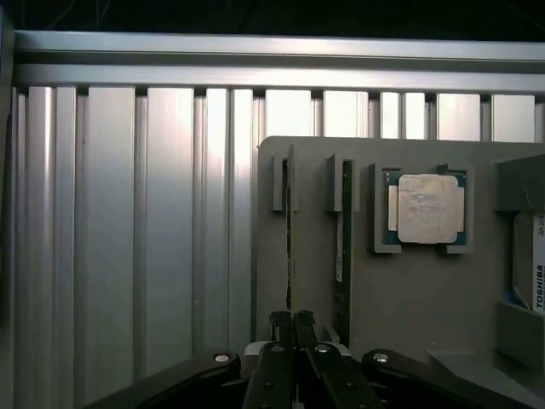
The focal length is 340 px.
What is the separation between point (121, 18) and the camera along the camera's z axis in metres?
1.053

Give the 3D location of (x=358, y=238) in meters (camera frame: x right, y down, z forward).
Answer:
(0.057, 0.019, 0.221)

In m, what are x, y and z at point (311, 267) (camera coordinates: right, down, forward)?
(0.026, 0.039, 0.220)

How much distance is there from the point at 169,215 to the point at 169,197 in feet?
0.040

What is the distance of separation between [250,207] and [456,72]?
0.175 m

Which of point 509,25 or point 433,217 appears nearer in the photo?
point 433,217

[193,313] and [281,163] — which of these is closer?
[281,163]

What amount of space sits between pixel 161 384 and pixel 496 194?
234mm

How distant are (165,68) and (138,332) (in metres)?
0.180

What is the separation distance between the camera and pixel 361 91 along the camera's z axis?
0.233 meters

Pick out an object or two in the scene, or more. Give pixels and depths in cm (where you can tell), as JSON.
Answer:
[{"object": "ram", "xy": [289, 246]}, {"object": "hard drive", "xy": [533, 273], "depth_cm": 20.1}, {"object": "grey parts holder", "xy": [410, 298], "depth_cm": 22.1}, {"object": "ribbed aluminium table", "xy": [128, 239], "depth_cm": 22.4}, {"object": "square silver processor", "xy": [423, 209], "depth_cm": 20.9}]

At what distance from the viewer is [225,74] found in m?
0.229

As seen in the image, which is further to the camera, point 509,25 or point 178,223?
point 509,25

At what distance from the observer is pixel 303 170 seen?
22.2cm

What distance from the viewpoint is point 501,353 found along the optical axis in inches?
8.79

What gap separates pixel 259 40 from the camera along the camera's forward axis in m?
0.229

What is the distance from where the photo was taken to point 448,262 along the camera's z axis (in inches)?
8.76

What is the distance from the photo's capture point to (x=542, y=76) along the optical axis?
236mm
